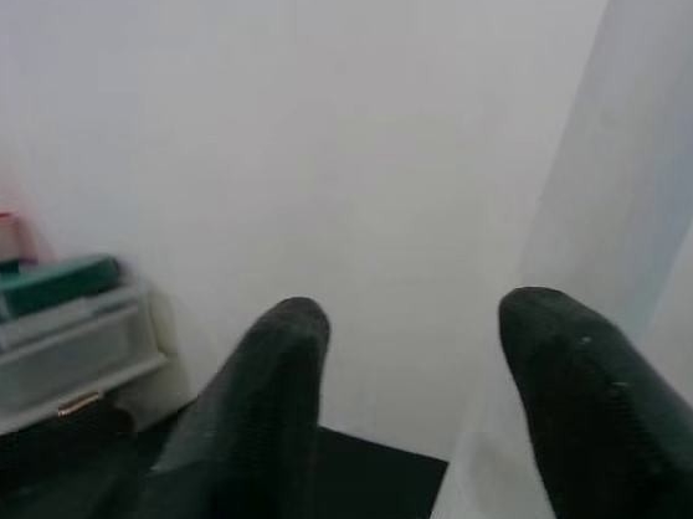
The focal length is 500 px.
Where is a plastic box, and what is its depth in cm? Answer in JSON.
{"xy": [76, 349], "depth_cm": 86.9}
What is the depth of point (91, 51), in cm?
80.2
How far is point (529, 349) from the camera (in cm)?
8.4
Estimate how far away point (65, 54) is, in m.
0.823
